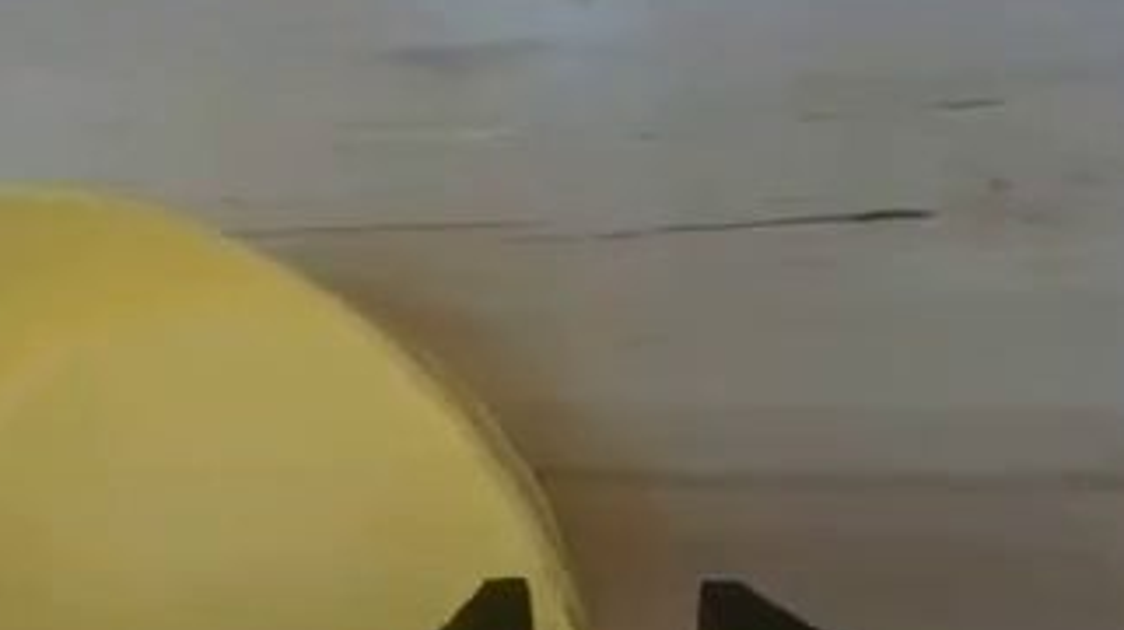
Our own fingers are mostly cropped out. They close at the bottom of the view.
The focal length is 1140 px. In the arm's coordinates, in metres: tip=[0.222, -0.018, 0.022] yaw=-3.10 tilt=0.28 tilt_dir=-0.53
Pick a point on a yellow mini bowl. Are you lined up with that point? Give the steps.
Yellow mini bowl: at (54, 509)
Going straight down, the gripper lands at: (659, 508)
Offset right in the image ≈ -0.078 m
Offset up in the image ≈ -0.001 m
Image right, in the arm's axes = (cos(yaw), sin(yaw)) = (cos(-3.10), sin(-3.10)) = (-0.999, -0.042)
Image up, in the arm's axes = (-sin(yaw), cos(yaw)) = (0.042, -0.999)
Move = offset right × image right + offset up × image up = -0.078 × (-0.999, -0.042) + (-0.001) × (0.042, -0.999) = (0.078, 0.004) m
New position = tip + move = (0.222, -0.018) + (0.078, 0.004) = (0.300, -0.014) m
Length of the move = √(0.078² + 0.004²) = 0.078 m
Lined up (within 0.02 m)? 0.078 ≥ 0.02, so no
